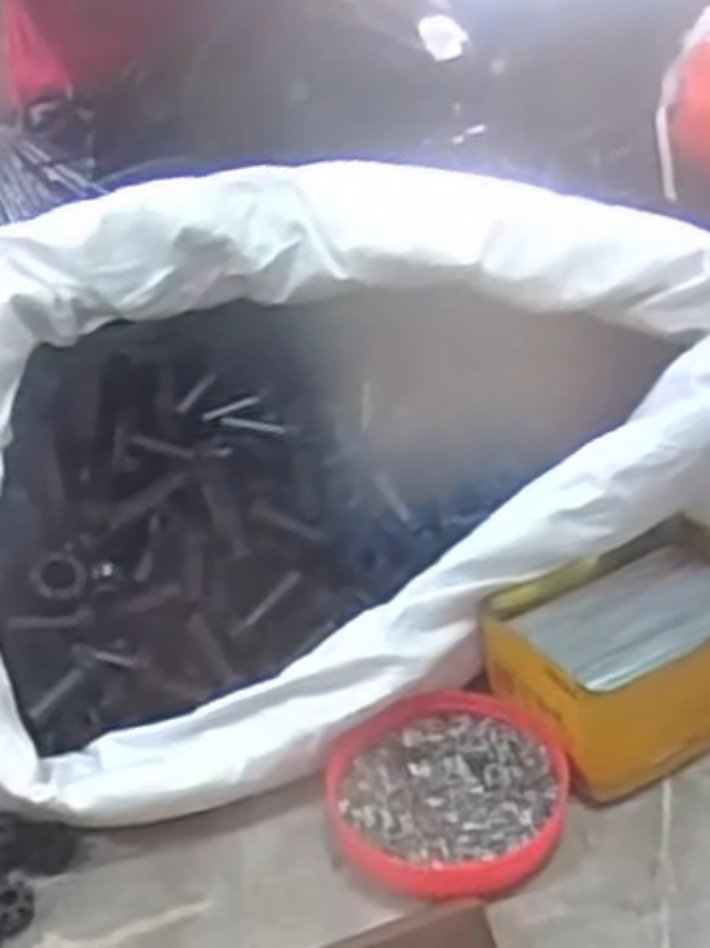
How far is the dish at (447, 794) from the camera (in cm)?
53.7
